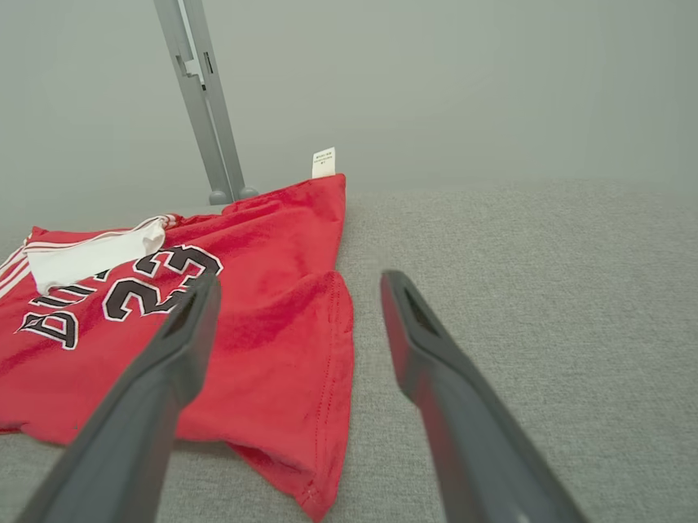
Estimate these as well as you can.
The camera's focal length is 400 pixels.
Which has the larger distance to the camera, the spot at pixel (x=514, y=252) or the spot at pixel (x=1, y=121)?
The spot at pixel (x=1, y=121)

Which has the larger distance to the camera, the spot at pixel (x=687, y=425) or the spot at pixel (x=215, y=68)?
The spot at pixel (x=215, y=68)

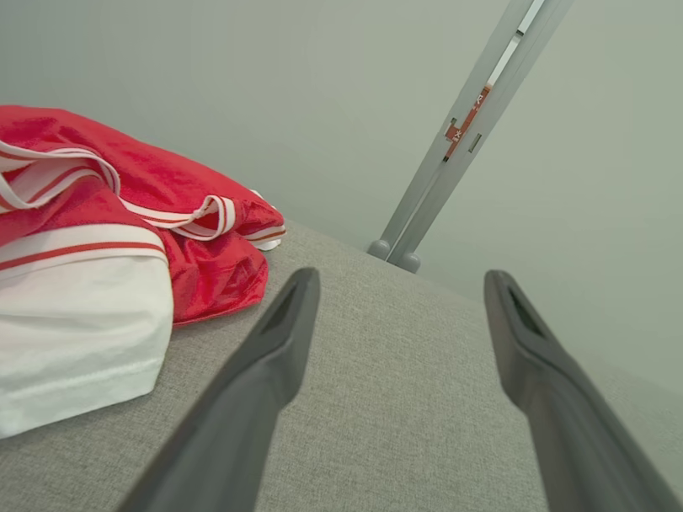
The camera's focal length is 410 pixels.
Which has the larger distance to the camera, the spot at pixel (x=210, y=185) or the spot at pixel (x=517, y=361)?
The spot at pixel (x=210, y=185)

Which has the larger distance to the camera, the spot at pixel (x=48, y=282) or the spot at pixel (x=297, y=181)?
The spot at pixel (x=297, y=181)

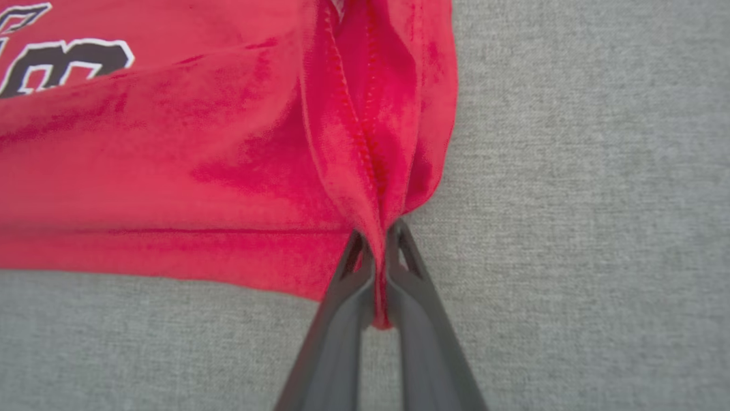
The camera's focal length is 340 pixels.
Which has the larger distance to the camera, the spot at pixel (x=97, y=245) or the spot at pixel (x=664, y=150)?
The spot at pixel (x=97, y=245)

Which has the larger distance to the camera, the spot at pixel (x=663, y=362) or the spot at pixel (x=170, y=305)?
The spot at pixel (x=170, y=305)

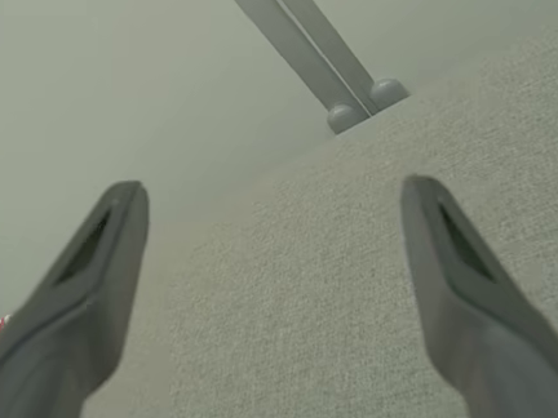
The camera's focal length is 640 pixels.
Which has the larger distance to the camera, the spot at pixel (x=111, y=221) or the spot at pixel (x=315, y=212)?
The spot at pixel (x=315, y=212)

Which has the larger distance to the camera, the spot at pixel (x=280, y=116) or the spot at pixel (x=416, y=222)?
The spot at pixel (x=280, y=116)

